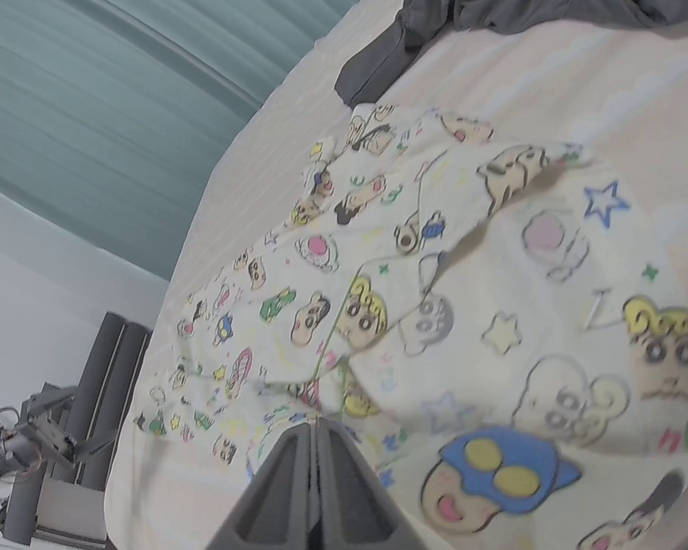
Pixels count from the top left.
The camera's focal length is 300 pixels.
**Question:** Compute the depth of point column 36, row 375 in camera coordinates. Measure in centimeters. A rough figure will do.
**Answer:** ~134 cm

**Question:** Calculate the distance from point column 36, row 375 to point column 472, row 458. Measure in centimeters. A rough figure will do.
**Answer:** ~245 cm

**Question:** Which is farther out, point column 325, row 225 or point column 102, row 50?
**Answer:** Point column 102, row 50

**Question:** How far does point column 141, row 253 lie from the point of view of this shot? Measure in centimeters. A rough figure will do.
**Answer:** ~204 cm

